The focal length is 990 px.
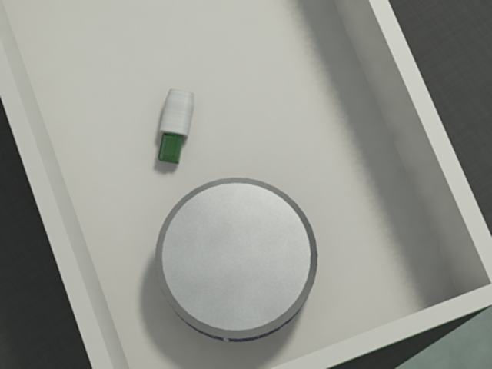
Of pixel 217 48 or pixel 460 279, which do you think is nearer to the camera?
pixel 460 279

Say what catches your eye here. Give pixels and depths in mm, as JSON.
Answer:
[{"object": "plug", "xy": [175, 124], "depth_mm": 552}]

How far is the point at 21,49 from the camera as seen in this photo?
57.7 centimetres

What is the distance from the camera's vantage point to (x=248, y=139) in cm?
56.4

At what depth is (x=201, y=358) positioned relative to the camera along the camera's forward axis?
0.54 metres

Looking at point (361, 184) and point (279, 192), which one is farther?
point (361, 184)

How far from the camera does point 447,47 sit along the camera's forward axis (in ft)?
1.90

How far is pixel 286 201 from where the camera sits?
522 millimetres

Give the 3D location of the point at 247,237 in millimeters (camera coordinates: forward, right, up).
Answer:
(517, 1, -27)

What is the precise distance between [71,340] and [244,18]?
0.683 ft

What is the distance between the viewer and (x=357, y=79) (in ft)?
1.88

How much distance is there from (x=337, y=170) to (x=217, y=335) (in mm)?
119

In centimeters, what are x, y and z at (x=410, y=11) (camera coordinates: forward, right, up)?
(58.4, 9.7, 10.1)

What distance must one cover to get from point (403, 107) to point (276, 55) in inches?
3.70

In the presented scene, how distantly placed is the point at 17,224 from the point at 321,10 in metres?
0.21

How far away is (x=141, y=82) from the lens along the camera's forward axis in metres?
0.57

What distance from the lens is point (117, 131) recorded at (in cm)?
56.6
